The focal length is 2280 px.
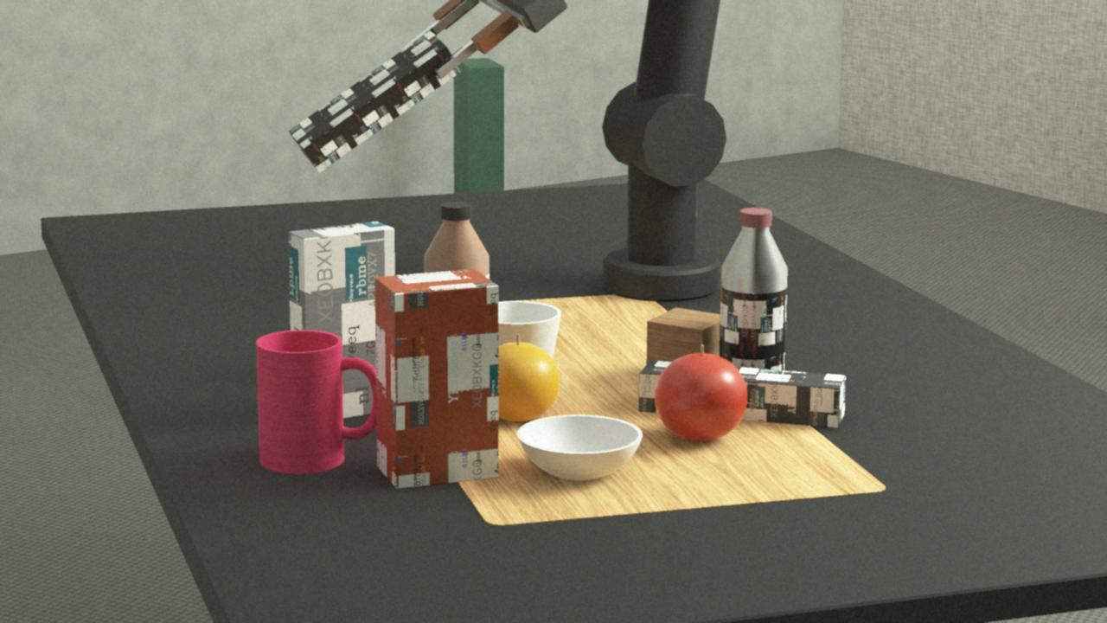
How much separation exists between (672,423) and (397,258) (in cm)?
77.8

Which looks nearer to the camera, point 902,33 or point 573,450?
point 573,450

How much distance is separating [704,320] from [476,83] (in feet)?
10.760

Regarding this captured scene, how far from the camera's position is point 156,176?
5.755 meters

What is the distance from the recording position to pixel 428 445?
193.1 cm

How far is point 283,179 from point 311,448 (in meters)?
4.048

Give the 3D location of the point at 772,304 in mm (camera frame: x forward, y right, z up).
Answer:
(2159, 208, 7)

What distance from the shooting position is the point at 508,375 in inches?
81.86

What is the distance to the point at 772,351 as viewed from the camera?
217.2 cm

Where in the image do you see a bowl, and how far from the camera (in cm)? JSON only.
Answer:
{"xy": [579, 445], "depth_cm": 201.3}

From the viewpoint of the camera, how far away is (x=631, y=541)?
1818mm

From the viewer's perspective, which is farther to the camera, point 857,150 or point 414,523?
point 857,150

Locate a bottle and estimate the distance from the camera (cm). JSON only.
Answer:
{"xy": [753, 297], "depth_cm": 215.3}

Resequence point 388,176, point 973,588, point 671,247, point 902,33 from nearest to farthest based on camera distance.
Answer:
point 973,588 < point 671,247 < point 388,176 < point 902,33

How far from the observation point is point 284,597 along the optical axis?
66.87 inches

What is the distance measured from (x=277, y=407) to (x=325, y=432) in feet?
0.156

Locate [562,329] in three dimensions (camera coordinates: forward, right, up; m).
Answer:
(2.431, 0.010, -0.019)

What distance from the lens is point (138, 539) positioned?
3683 mm

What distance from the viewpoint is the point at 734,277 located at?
2.155m
